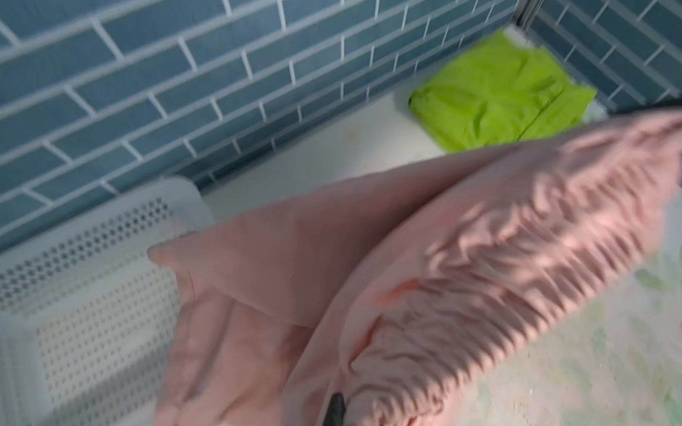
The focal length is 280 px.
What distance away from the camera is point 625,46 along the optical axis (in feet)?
1.873

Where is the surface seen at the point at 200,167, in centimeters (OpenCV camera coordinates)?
(-23.5, -6.8, 49.4)

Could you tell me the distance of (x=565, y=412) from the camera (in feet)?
1.201

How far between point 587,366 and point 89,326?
29.21 inches

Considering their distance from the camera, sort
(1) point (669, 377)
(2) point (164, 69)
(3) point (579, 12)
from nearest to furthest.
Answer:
(2) point (164, 69) → (1) point (669, 377) → (3) point (579, 12)

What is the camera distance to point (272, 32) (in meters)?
0.391

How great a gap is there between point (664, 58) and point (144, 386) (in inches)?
39.71

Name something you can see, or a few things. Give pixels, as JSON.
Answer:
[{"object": "gathered elastic waistband", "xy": [526, 235]}]

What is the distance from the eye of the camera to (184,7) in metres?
0.319

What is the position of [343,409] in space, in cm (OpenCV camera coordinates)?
(0.1, 5.3, 7.8)

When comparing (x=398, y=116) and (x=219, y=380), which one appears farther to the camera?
(x=398, y=116)

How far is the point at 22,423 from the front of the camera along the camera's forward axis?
37.7cm

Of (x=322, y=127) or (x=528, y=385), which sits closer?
(x=528, y=385)

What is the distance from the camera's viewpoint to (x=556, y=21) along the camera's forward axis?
2.148ft

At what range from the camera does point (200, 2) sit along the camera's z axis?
12.76 inches

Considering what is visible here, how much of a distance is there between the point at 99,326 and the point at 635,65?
3.420ft

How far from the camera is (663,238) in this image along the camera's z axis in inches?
18.30

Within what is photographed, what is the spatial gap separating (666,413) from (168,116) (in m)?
0.789
